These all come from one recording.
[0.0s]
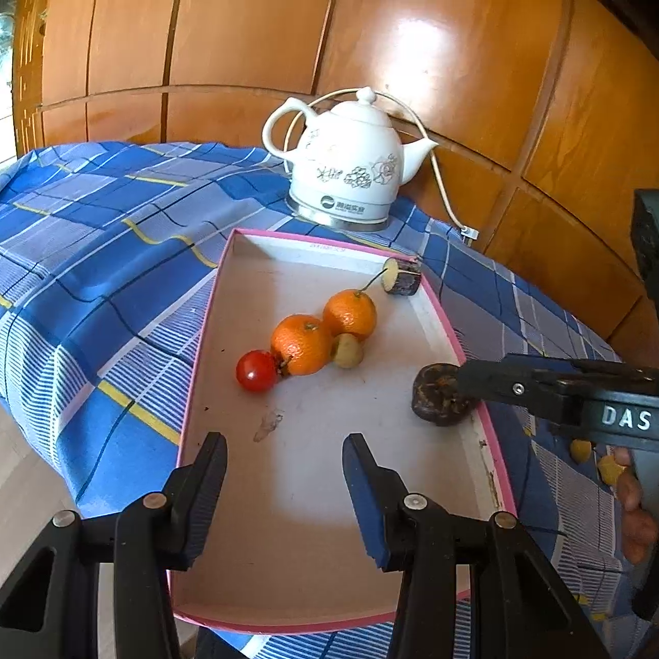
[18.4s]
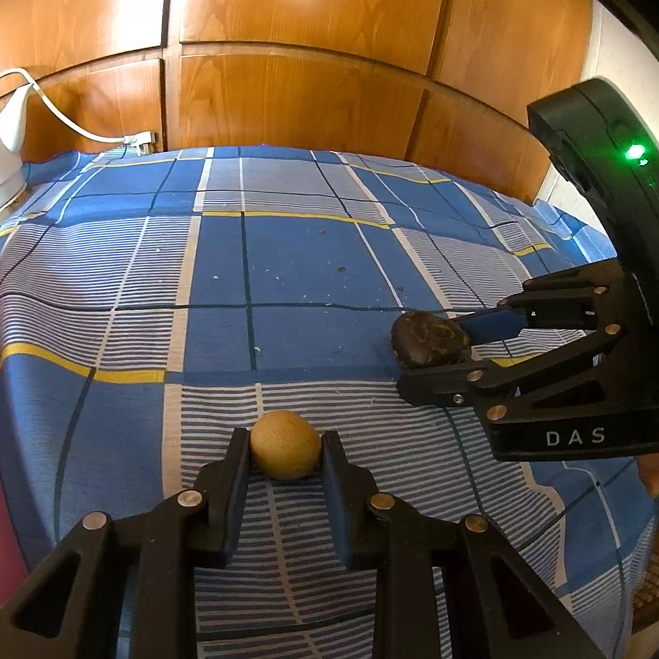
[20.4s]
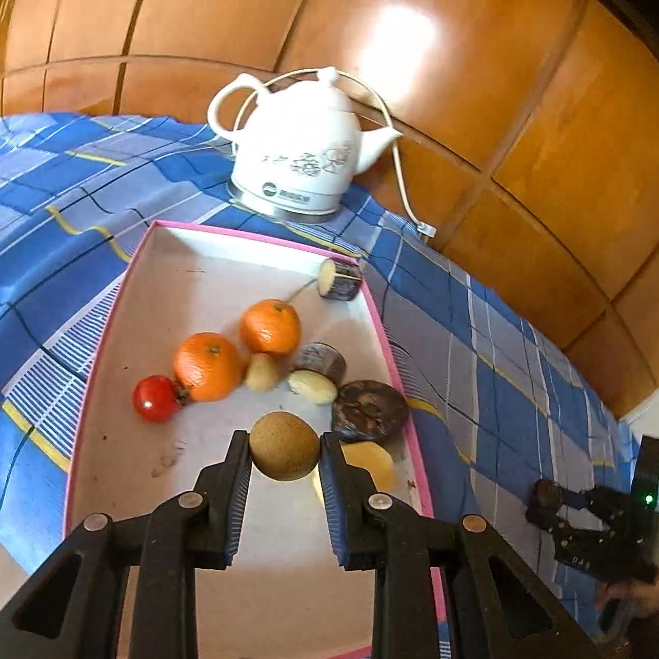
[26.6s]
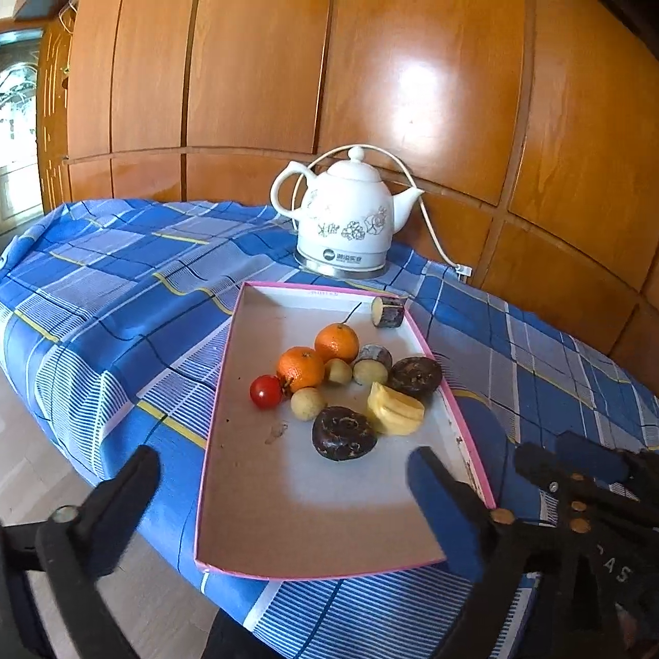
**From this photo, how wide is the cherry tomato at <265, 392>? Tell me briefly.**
25mm wide.

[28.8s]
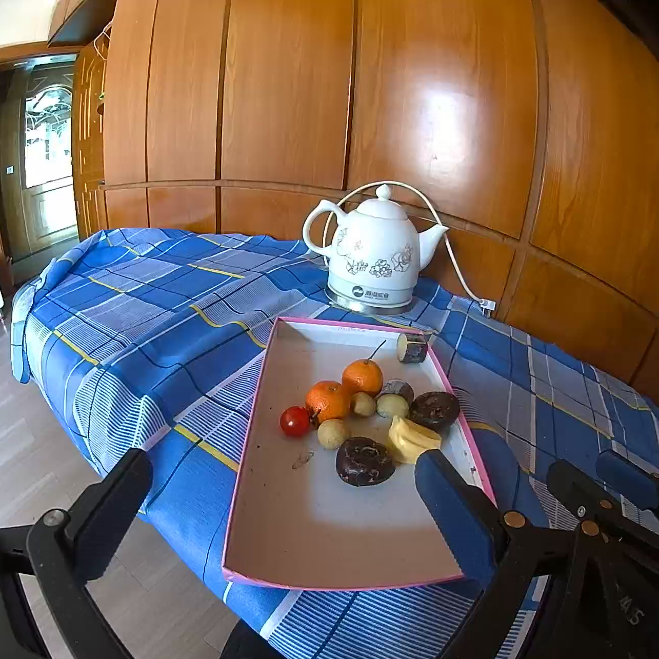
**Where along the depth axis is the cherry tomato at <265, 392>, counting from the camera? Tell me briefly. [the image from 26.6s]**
Estimated at 234mm.

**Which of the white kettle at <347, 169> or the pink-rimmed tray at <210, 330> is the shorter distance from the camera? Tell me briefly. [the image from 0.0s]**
The pink-rimmed tray is closer.

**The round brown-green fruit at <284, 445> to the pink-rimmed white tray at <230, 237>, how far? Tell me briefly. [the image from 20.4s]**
That's roughly 201mm.

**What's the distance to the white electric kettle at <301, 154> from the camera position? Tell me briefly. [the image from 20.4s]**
About 284mm from the camera.

